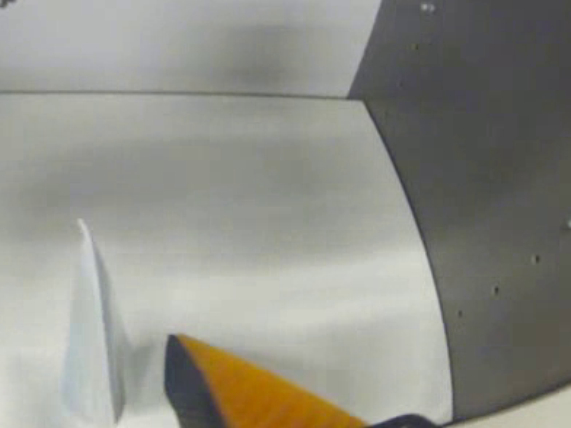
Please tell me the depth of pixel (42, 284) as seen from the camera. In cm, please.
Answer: 20.1 cm or so.
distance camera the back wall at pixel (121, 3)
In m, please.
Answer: 0.264 m, roughly.
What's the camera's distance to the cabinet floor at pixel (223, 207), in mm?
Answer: The cabinet floor at pixel (223, 207) sits about 258 mm away.
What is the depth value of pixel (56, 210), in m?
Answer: Depth: 0.226 m.
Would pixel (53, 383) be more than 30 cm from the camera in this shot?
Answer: No.
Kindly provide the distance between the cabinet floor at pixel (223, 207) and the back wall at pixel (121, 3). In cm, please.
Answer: I get 16.2 cm.
